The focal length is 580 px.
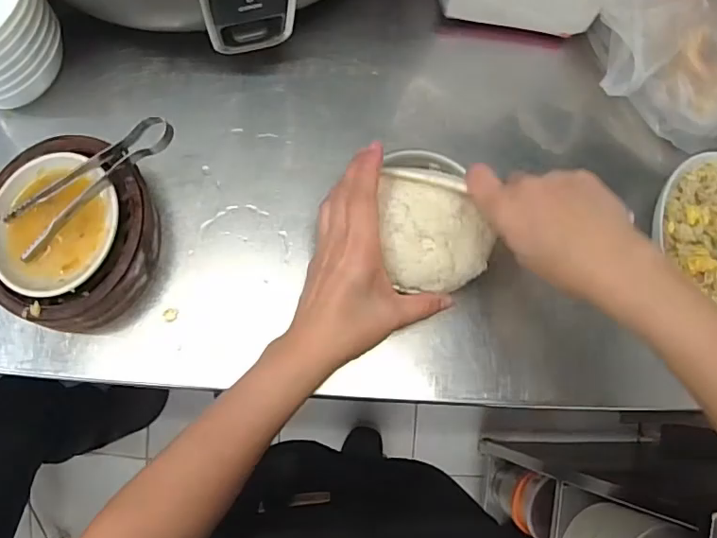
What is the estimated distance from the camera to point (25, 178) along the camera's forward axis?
0.397 m

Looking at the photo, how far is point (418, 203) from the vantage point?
39.4 centimetres

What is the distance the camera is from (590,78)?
55.2cm

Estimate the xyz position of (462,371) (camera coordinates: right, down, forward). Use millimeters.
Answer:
(116, 112, 633)

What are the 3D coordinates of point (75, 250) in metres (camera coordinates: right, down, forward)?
(-0.210, -0.018, 0.397)

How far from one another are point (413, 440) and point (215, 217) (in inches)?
35.97

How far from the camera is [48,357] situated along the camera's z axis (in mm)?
420

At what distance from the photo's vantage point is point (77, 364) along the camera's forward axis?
42.1 centimetres

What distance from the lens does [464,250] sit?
403 mm

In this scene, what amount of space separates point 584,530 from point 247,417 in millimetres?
627

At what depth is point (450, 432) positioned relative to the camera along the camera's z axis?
48.54 inches

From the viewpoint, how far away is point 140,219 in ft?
1.293

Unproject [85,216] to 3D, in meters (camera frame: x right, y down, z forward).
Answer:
(-0.203, -0.044, 0.402)

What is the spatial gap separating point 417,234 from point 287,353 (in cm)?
11.8

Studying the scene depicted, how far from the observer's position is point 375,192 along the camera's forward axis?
1.278 ft

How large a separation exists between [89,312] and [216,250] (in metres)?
0.114
